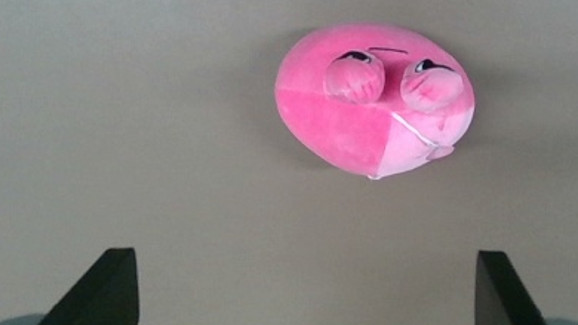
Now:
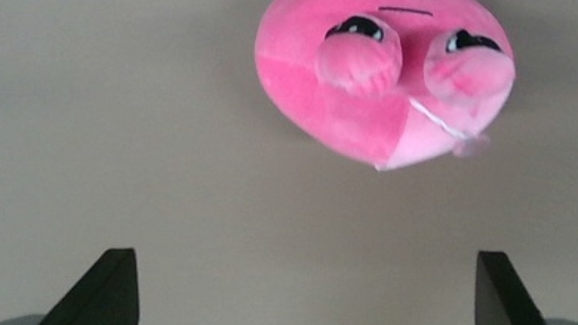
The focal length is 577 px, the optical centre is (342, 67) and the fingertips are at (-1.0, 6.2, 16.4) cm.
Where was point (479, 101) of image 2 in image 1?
[445, 115]
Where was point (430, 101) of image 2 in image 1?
[407, 114]
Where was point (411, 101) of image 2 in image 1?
[393, 114]
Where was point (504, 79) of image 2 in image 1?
[459, 90]
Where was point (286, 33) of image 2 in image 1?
[301, 69]
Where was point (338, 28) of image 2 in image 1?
[339, 57]
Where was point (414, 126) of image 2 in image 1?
[396, 135]
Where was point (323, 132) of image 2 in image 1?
[327, 147]
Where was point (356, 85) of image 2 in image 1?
[352, 92]
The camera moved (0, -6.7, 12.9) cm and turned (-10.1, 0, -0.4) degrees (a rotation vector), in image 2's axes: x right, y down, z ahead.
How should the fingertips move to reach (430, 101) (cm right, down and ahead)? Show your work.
In image 1: (407, 114)
Lens distortion: small
With the camera's turn undone = (407, 114) rotated by (10.1, 0, 0.4) degrees = (407, 12)
Disparity in y = 12 - 101 = -89 px
Pixels from centre = 12 - 67 = -55 px
Depth = (focal length × move down - pixels from centre × move ahead) / disparity = (577 × (-6.7) - (-55) × 12.9) / (-89) = (-3865.9 - (-709.5)) / (-89) = -3156.4 / (-89) = 35.5 cm
Right of the camera = (x - centre x) × depth / focal length = (430 - 342) × 35.5 / 577 = 5.4 cm
Down from the camera = (y - centre y) × depth / focal length = (101 - 67) × 35.5 / 577 = 2.1 cm
Offset = (right, down, depth) - fingertips = (5.4, 2.1, 35.5) - (-1.0, 6.2, 16.4) = (6.4, -4.1, 19.1) cm
Is that point where the fingertips would close? no
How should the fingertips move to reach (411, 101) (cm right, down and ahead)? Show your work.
In image 1: (393, 114)
Lens distortion: small
With the camera's turn undone = (393, 114) rotated by (10.1, 0, 0.4) degrees = (393, 12)
Disparity in y = 12 - 101 = -89 px
Pixels from centre = 12 - 67 = -55 px
Depth = (focal length × move down - pixels from centre × move ahead) / disparity = (577 × (-6.7) - (-55) × 12.9) / (-89) = (-3865.9 - (-709.5)) / (-89) = -3156.4 / (-89) = 35.5 cm
Right of the camera = (x - centre x) × depth / focal length = (411 - 342) × 35.5 / 577 = 4.2 cm
Down from the camera = (y - centre y) × depth / focal length = (101 - 67) × 35.5 / 577 = 2.1 cm
Offset = (right, down, depth) - fingertips = (4.2, 2.1, 35.5) - (-1.0, 6.2, 16.4) = (5.2, -4.1, 19.1) cm
Is that point where the fingertips would close? no
